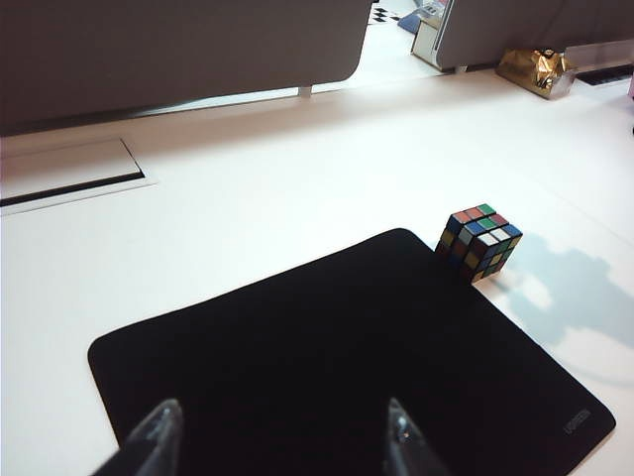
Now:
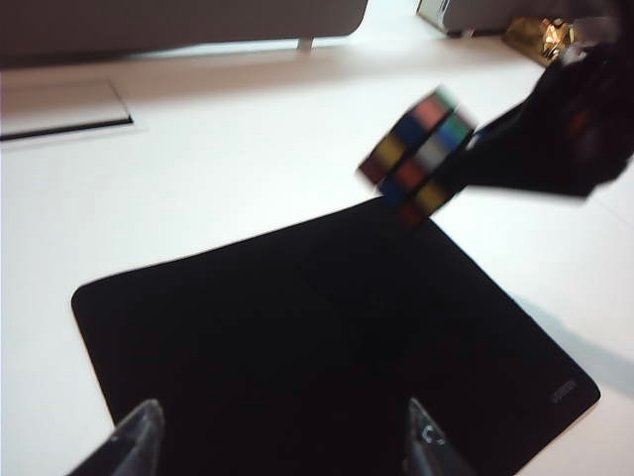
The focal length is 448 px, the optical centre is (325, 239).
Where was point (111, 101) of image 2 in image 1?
[122, 157]
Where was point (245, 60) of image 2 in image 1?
[248, 110]
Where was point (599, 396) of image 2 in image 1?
[614, 425]
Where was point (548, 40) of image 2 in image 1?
[541, 69]
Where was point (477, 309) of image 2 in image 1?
[486, 342]
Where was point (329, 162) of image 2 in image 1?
[332, 202]
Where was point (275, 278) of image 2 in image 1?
[284, 320]
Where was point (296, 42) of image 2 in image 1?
[296, 89]
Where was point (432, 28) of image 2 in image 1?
[427, 66]
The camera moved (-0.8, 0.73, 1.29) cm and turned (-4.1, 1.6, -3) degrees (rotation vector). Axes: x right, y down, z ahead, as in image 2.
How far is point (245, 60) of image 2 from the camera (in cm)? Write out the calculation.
Same point in image 1: (248, 110)
Lens distortion: small
Corrected for the turn = (248, 110) rotated by (4.1, -1.6, 3) degrees = (241, 69)
Parallax in y = 69 - 60 = 9 px, too small to triangulate
Estimated depth ≈ 67.8 cm
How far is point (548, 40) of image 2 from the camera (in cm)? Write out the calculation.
Same point in image 1: (541, 69)
Lens distortion: small
Corrected for the turn = (541, 69) rotated by (4.1, -1.6, 3) degrees = (541, 45)
Parallax in x = 541 - 548 = -7 px, too small to triangulate
Estimated depth ≈ 91.6 cm
